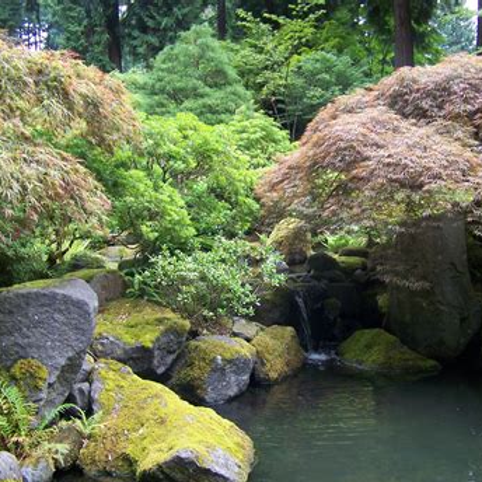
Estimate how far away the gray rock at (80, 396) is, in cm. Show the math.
Opposite edges: (85, 381), (85, 412)
Real size ~ 32.1 cm
Apparent size = 412 - 381 = 31 px
Focal length ~ 660 px
Distance = focal length * real size / apparent size = 660 * 32.1 / 31 = 683.4 cm
